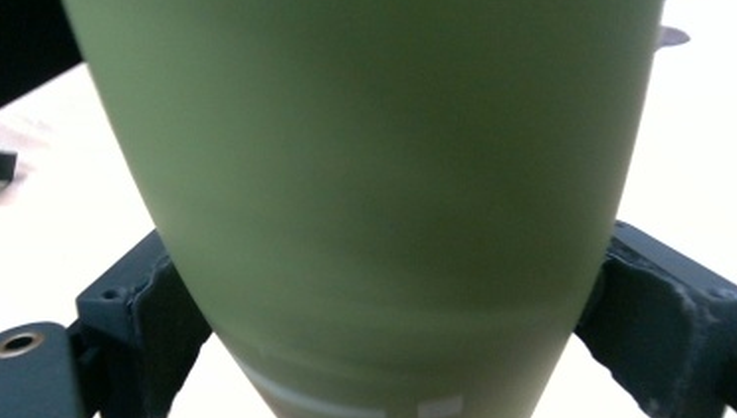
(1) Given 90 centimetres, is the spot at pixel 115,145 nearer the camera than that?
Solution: yes
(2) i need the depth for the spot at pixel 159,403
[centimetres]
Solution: The spot at pixel 159,403 sits about 7.3 centimetres away.
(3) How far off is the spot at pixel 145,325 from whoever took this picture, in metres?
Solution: 0.067 metres, roughly.
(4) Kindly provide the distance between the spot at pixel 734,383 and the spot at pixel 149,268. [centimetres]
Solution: It comes to 9.4 centimetres.
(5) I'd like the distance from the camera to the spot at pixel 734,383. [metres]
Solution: Roughly 0.066 metres from the viewpoint.
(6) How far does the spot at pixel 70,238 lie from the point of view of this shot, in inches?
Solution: Roughly 11.0 inches from the viewpoint.
